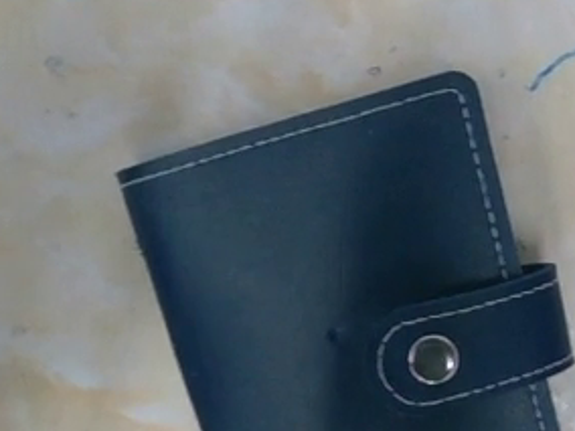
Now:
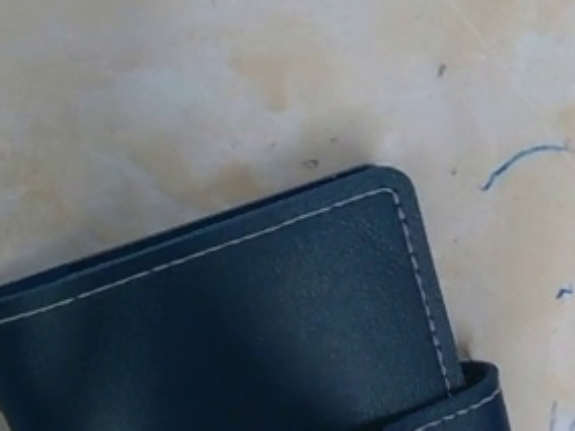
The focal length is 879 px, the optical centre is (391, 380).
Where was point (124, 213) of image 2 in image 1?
[224, 115]
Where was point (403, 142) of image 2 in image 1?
[455, 49]
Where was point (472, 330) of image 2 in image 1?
[529, 223]
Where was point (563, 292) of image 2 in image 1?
out of view
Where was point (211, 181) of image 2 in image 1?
[291, 87]
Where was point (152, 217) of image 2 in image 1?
[245, 118]
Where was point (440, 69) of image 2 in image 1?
out of view
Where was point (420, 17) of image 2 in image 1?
out of view
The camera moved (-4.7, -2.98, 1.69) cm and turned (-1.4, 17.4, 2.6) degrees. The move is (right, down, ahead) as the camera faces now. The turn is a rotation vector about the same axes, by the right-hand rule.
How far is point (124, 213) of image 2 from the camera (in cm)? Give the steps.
Match in image 1: (224, 115)
Lens distortion: small
Corrected for the turn = (224, 115) rotated by (1.4, -17.4, -2.6) degrees = (-97, 74)
Disparity in x = -97 - 124 = -221 px
Pixels from centre = -97 - 391 = -488 px
Depth = (focal length * move right - pixels from centre * move ahead) / disparity = (879 * (-4.7) - (-488) * 1.69) / (-221) = (-4131.3 - (-824.72)) / (-221) = -3306.58 / (-221) = 15.0 cm
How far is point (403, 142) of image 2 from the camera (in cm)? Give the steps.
Match in image 1: (455, 49)
Lens distortion: small
Corrected for the turn = (455, 49) rotated by (1.4, -17.4, -2.6) degrees = (167, 18)
Disparity in x = 167 - 403 = -236 px
Pixels from centre = 167 - 391 = -224 px
Depth = (focal length * move right - pixels from centre * move ahead) / disparity = (879 * (-4.7) - (-224) * 1.69) / (-236) = (-4131.3 - (-378.56)) / (-236) = -3752.74 / (-236) = 15.9 cm
